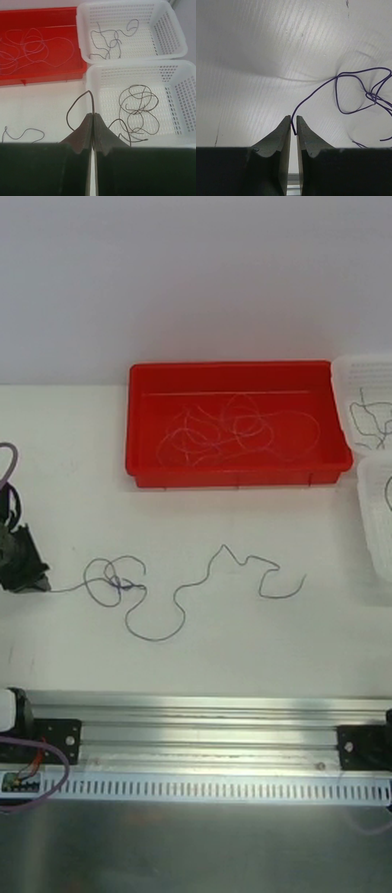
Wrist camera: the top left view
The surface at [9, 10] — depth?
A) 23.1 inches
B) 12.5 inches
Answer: A) 23.1 inches
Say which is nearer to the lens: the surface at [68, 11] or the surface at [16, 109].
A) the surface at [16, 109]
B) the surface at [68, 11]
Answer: A) the surface at [16, 109]
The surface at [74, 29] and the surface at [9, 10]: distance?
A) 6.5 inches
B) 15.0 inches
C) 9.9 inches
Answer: C) 9.9 inches
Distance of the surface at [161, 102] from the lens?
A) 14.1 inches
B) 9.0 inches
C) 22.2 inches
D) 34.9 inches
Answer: C) 22.2 inches
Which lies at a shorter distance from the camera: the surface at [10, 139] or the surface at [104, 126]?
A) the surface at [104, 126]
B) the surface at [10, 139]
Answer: A) the surface at [104, 126]
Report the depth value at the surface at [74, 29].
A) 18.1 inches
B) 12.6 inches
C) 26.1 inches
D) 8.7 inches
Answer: C) 26.1 inches
